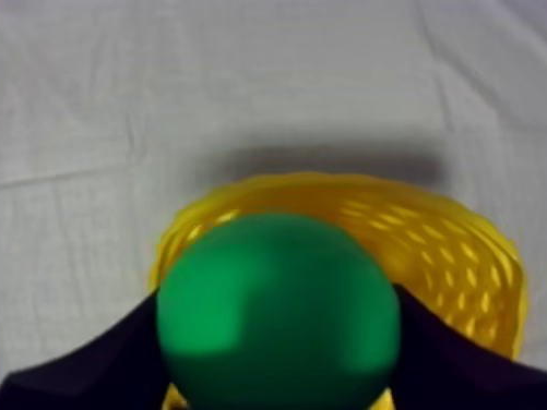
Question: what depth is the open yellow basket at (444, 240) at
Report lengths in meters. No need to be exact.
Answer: 0.21 meters

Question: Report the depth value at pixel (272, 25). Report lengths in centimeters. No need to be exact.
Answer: 30 centimeters

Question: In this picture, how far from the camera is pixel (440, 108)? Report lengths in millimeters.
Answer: 289 millimeters

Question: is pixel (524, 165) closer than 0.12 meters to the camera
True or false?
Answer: False

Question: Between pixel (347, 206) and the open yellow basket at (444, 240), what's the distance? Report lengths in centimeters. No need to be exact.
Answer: 6 centimeters

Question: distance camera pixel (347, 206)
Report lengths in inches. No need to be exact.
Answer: 7 inches

